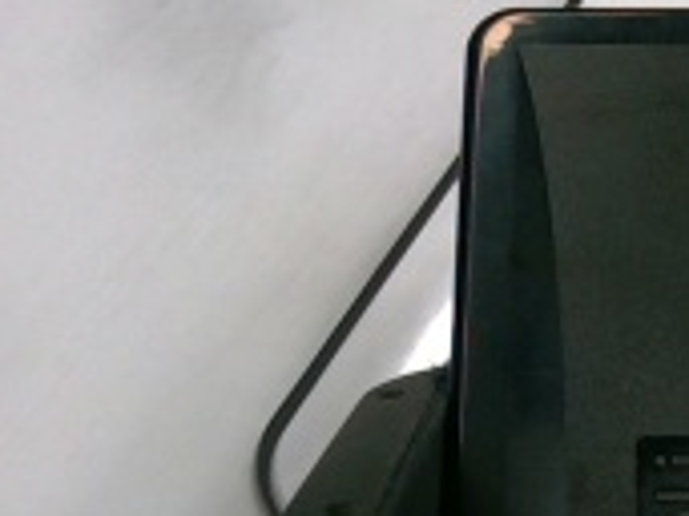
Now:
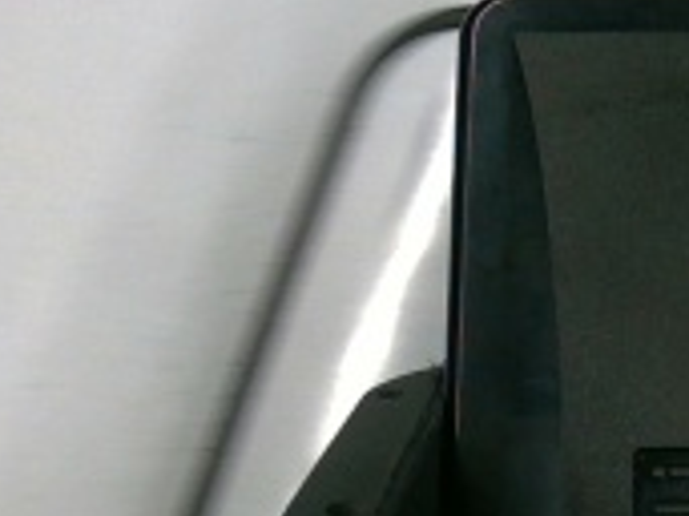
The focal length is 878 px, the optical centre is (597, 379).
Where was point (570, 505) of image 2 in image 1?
moved
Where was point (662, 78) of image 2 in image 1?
moved
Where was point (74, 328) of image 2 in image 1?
[442, 0]
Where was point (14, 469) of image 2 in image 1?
[393, 56]
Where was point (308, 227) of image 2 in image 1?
out of view
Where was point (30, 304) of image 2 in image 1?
out of view
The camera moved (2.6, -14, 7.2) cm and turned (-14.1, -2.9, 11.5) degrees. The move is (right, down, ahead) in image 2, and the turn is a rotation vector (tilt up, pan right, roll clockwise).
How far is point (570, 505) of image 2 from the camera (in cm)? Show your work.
Match in image 1: it moved, so can't triangulate
Estimated depth ≈ 7.9 cm
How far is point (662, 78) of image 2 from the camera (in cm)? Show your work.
Match in image 1: it moved, so can't triangulate
Estimated depth ≈ 8.6 cm
